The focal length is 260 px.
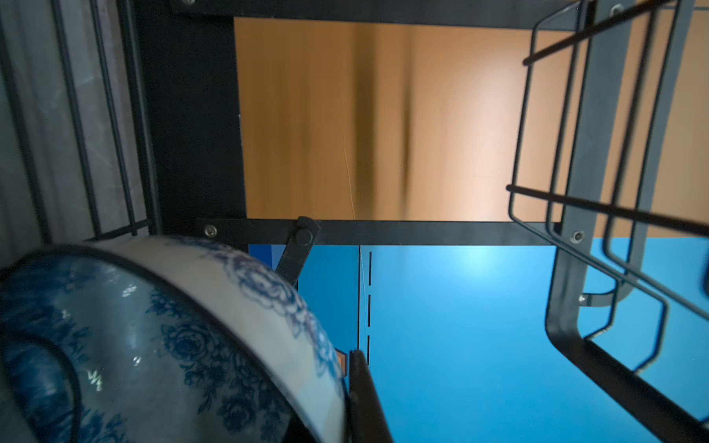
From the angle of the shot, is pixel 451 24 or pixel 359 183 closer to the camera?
pixel 451 24

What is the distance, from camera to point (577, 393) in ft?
1.08

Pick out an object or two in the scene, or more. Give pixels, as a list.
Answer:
- blue-white floral bowl [171, 343]
- raised basket tier [612, 213]

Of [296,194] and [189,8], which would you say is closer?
[189,8]

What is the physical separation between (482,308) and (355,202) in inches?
7.07

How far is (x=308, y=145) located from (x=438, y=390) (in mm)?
295

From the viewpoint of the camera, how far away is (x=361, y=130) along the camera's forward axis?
9.87 inches

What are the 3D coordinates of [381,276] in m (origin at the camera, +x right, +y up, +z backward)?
(0.027, -0.054, -0.283)

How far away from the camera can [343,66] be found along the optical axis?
238 mm

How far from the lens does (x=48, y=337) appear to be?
0.09 meters

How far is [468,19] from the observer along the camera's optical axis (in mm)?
118

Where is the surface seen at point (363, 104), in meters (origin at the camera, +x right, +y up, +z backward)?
(0.008, 0.103, -0.246)

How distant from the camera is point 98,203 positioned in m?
0.12

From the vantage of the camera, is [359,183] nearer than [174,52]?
No

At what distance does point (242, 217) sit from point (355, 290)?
176 mm

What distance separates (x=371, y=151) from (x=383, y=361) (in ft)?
0.71

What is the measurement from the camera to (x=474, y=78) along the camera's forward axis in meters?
0.25

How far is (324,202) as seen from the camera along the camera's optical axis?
26.2cm
